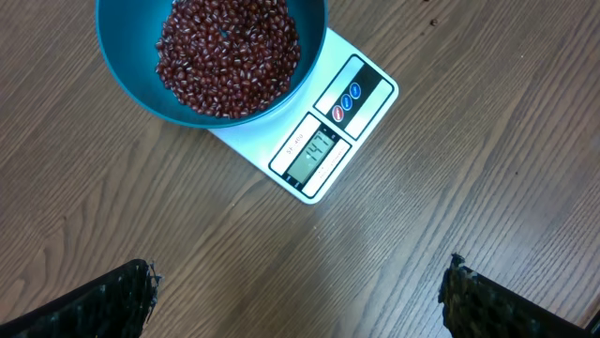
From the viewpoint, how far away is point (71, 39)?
1.049 feet

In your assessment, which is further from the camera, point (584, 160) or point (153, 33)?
point (584, 160)

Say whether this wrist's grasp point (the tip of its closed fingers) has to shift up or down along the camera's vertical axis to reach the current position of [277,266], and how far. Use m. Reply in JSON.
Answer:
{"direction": "down", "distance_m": 0.065}

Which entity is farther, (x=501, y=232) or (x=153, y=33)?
(x=501, y=232)

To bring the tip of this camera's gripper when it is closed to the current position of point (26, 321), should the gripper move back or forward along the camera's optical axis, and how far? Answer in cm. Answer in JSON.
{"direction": "back", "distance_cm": 3.7}

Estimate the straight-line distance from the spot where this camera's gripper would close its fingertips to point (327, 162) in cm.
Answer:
21.2

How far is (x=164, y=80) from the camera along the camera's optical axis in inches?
10.51

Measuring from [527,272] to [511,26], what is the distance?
0.860 feet

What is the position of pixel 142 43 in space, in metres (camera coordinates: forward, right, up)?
(0.258, -0.136, 0.108)

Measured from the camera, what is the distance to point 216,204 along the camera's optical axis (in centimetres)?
31.5

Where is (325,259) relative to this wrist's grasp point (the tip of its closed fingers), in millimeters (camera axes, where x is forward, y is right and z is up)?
(219, 26, -59)

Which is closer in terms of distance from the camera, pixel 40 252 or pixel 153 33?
pixel 153 33

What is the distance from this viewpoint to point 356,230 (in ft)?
1.035

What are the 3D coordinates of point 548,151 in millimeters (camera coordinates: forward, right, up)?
(320, 263, 19)

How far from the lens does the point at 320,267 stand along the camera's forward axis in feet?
1.029

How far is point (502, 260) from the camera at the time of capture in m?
0.316

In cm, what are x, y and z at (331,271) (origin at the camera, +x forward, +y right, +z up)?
(31.4, 3.0, -10.5)

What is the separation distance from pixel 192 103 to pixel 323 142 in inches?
4.97

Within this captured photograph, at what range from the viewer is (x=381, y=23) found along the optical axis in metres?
0.323

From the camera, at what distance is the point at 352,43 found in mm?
322

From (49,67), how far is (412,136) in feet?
1.279

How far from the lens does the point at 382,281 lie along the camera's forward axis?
0.314 meters

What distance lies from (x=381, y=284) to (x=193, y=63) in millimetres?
279

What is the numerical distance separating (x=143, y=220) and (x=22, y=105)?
0.177 metres

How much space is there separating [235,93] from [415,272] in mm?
251
